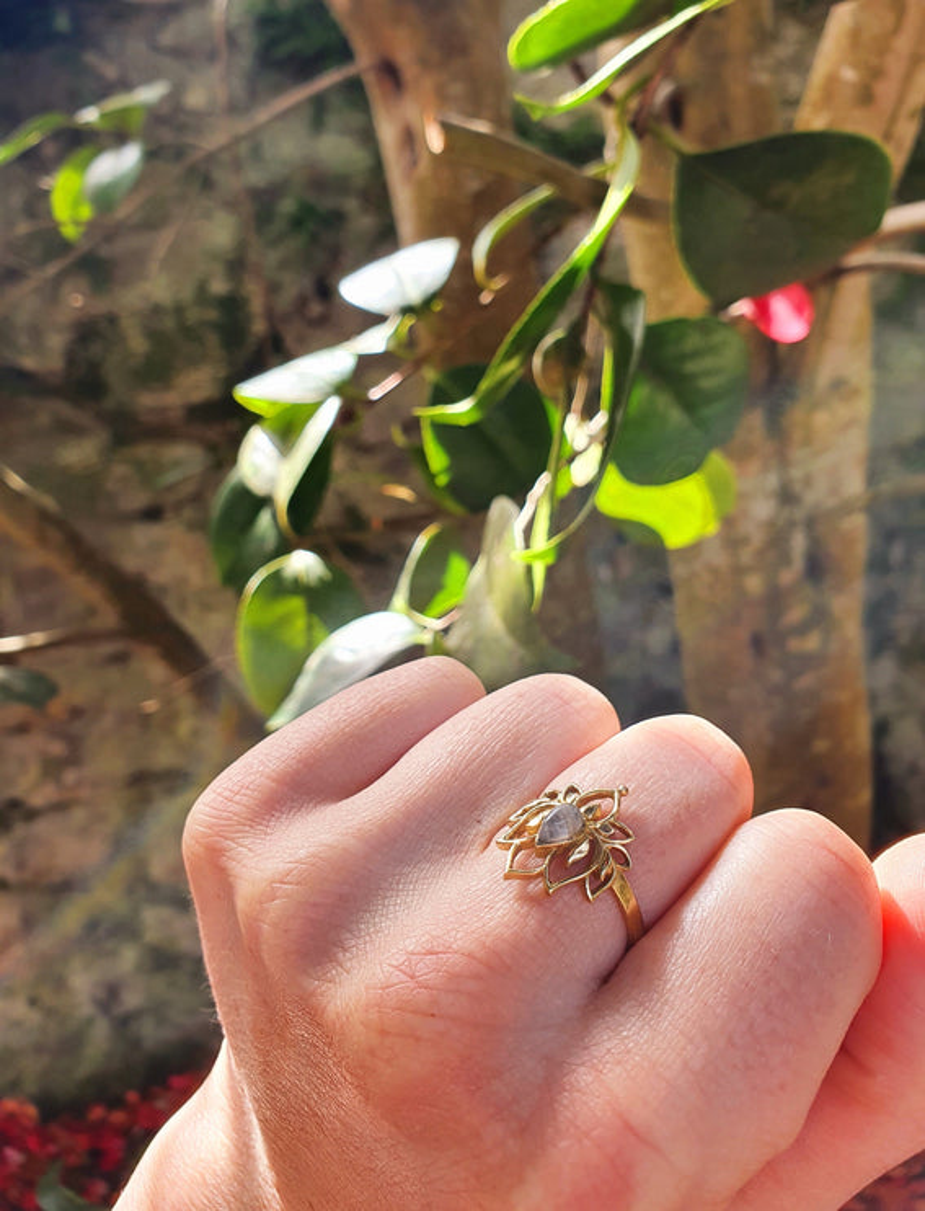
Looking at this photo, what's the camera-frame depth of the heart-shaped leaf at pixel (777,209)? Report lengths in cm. 42.1 centimetres.
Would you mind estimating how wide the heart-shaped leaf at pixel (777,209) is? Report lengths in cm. 4.0 centimetres.
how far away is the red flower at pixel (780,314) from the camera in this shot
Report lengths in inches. 19.9 inches.
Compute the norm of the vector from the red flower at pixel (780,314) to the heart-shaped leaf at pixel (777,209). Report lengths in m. 0.086 metres.
